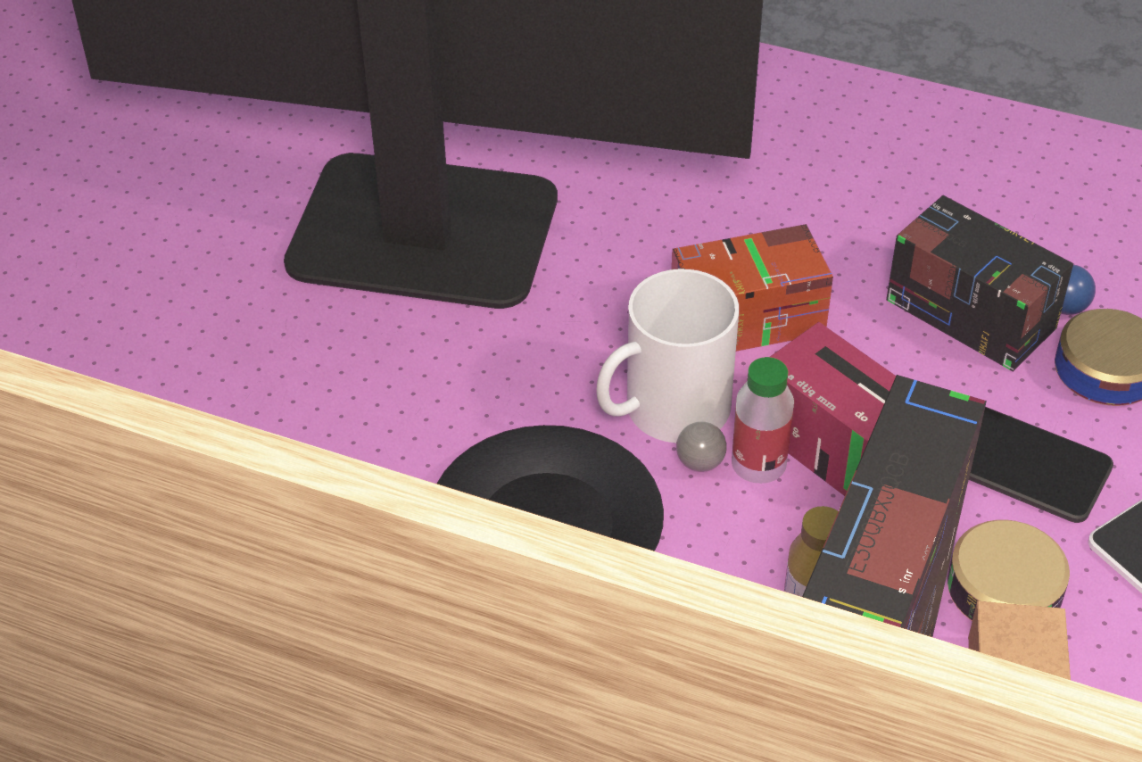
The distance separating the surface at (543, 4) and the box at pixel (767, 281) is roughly 0.29 m.
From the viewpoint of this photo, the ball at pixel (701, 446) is 1.44 m away.
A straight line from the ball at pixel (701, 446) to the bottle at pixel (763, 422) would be 0.06 m long.
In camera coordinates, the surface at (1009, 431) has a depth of 1.49 m.
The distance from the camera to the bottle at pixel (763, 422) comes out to 1.41 m.
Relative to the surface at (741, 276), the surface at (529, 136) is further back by 0.23 m.
